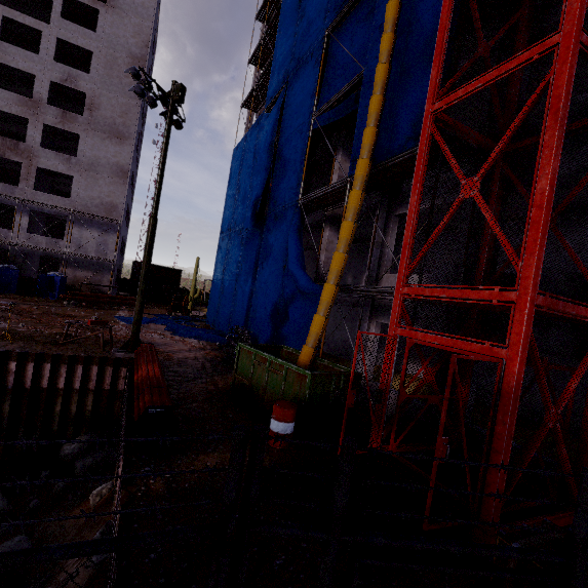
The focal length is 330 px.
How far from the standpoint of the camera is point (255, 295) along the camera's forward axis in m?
18.9

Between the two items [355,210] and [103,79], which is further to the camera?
[103,79]

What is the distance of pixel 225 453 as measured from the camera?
21.7 ft

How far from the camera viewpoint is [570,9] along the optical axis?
16.9 feet

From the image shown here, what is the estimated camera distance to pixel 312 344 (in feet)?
32.0

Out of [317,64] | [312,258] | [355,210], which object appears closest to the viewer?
[355,210]

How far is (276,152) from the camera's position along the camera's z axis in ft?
66.1

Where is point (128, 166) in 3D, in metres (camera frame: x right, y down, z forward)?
(-16.82, -12.89, 33.30)

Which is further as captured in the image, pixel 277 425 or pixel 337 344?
pixel 337 344

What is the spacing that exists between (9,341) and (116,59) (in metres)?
32.6

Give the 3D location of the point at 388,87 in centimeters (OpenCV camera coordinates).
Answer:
(300, -656, 1075)

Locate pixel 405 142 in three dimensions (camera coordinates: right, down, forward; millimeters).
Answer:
(3181, -4321, 9591)

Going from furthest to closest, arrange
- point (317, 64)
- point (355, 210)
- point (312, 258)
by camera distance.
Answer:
point (312, 258) → point (317, 64) → point (355, 210)

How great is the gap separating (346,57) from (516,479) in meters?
16.3

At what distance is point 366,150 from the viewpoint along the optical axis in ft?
33.6

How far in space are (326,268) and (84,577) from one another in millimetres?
13472

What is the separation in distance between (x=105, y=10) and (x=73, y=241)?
22.4 meters

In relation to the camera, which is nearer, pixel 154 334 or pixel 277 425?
pixel 277 425

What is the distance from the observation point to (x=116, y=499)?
245 inches

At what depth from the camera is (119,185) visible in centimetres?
3300

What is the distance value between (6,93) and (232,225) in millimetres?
24008

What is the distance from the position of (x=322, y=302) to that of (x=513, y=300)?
17.7 ft

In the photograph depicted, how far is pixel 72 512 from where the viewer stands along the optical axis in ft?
27.2
